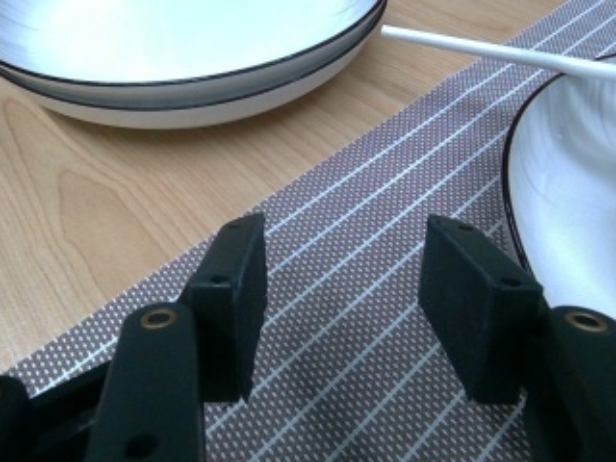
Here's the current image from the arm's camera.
The camera is separated from the spot at (507, 160) by 119 mm.
Between the spot at (507, 160) and the spot at (420, 74), the distance is 97 mm.
Measured from the camera, the farther of the spot at (47, 95) and the spot at (420, 74) is the spot at (420, 74).
Judging by eye, the spot at (108, 233) is 143 mm from the camera.
The spot at (220, 129) lies at roughly 175 mm from the camera.
In this image, the depth of the spot at (599, 102) is roughly 155 mm.
The z-distance from the camera to the spot at (70, 187) is 155 mm.
